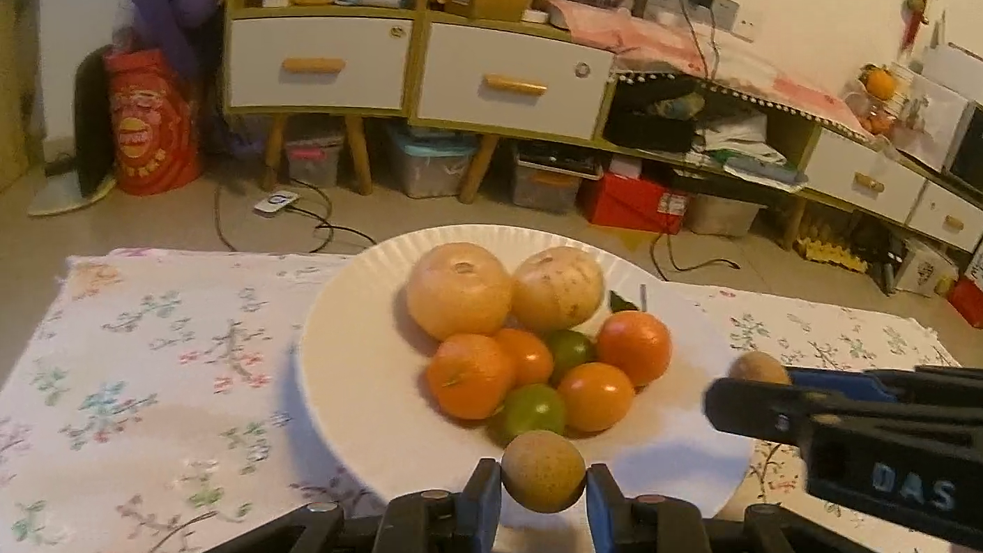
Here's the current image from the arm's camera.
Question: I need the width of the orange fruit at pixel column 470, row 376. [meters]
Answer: 0.035 meters.

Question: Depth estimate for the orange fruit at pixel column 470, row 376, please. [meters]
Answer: 0.217 meters.

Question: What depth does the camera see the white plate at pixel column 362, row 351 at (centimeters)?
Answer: 22.5 centimeters.

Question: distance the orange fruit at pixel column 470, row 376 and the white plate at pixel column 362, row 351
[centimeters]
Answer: 5.3 centimeters.

